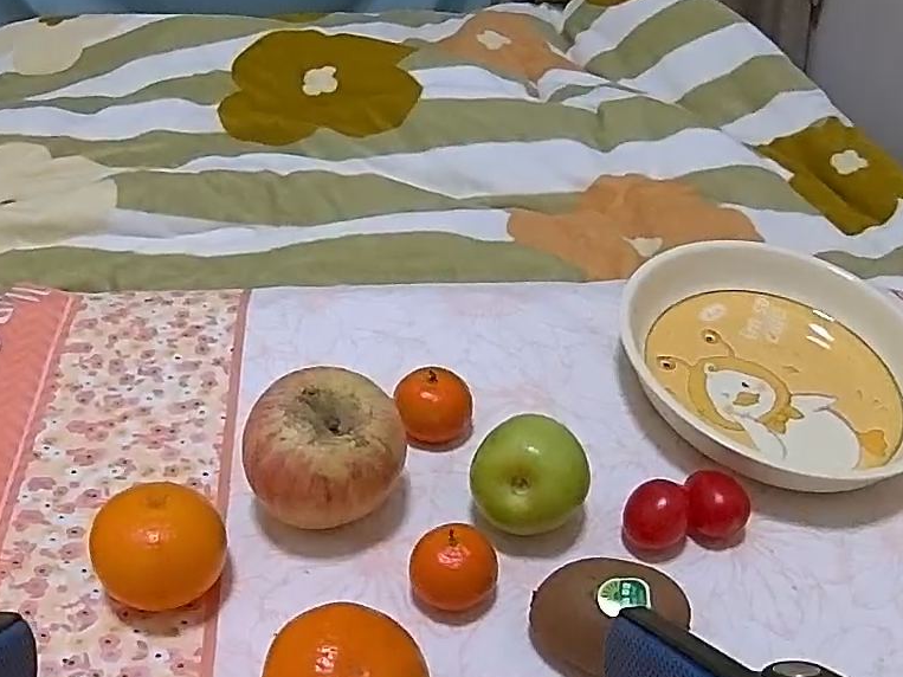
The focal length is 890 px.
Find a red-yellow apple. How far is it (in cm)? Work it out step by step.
Position in the image: (324, 444)
Endpoints: (245, 473), (402, 421)
Size in the image = sqrt((402 - 245)**2 + (473 - 421)**2) = 165 px
Actual size ~ 7.1 cm
Depth = focal length * actual size / size in the image = 890 * 7.1 / 165 = 38.3 cm
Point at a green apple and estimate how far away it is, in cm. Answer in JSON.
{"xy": [528, 474], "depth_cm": 37.2}
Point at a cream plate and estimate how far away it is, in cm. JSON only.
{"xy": [679, 414], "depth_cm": 39.9}
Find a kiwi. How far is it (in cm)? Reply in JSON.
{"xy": [585, 604], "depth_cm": 33.0}
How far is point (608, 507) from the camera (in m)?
0.405
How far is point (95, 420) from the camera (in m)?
0.466
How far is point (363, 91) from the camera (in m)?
1.039
